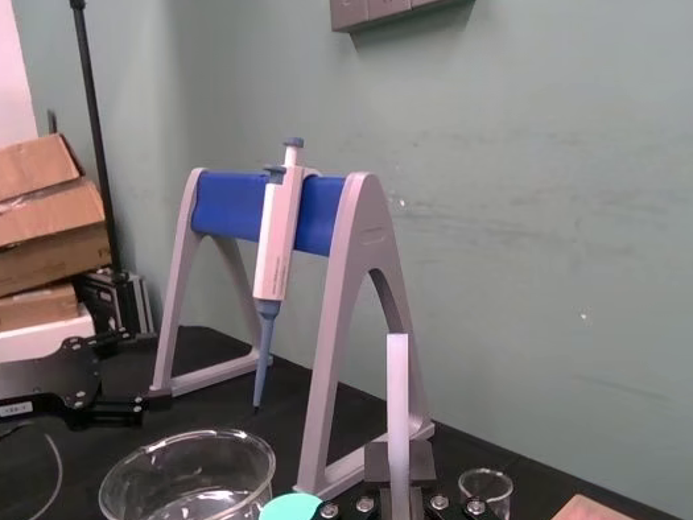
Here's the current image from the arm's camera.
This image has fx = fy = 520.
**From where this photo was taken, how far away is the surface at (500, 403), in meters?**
Roughly 0.810 m from the viewpoint.

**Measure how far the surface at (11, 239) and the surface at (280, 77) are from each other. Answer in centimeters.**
My estimate is 106.7 cm.

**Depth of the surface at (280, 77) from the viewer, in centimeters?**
Looks like 104.0 cm.

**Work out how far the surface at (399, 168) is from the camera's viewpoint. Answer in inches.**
It's 34.2 in away.

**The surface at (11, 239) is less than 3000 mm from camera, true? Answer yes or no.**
Yes

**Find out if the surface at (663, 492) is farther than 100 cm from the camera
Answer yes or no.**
No

